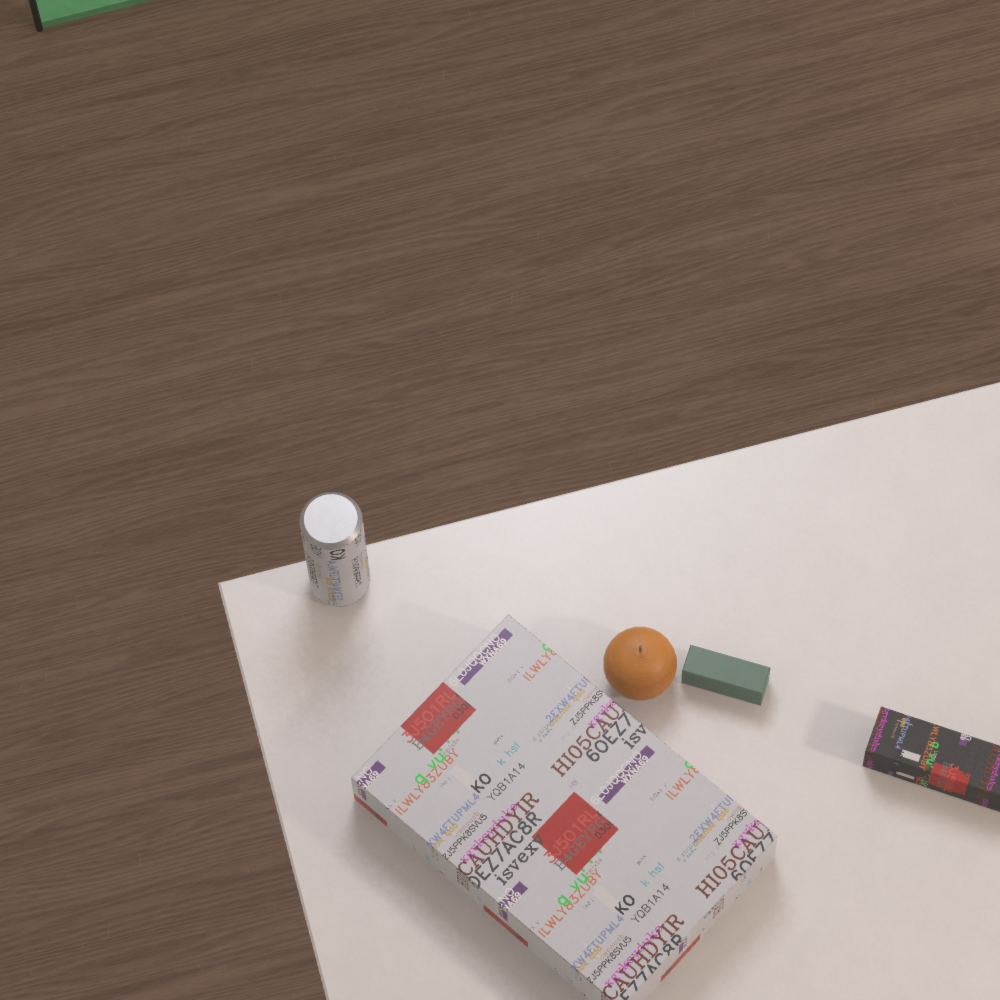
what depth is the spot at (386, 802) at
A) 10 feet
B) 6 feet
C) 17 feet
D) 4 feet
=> A) 10 feet
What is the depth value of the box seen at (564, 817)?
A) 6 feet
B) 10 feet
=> B) 10 feet
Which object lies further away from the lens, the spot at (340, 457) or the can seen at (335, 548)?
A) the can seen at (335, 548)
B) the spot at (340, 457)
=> B) the spot at (340, 457)
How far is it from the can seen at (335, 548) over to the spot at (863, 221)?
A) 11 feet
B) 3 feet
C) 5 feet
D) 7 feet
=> C) 5 feet
